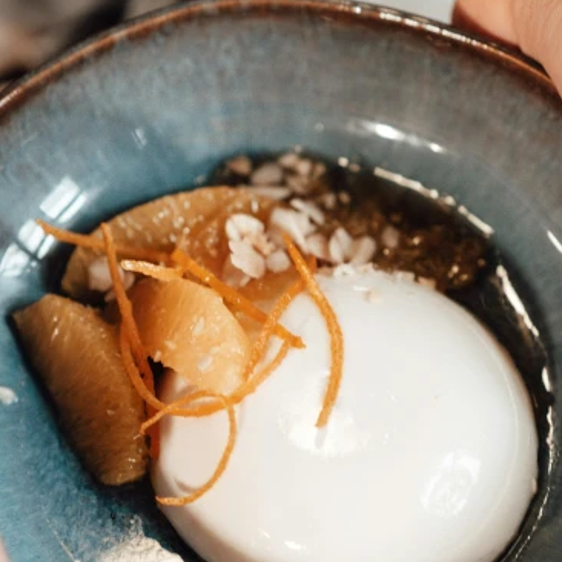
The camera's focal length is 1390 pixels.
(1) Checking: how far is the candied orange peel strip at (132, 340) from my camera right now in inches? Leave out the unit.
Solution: 12.4
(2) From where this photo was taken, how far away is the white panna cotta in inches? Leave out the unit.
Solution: 12.2
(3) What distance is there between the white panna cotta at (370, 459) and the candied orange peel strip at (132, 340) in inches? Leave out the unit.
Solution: 2.4
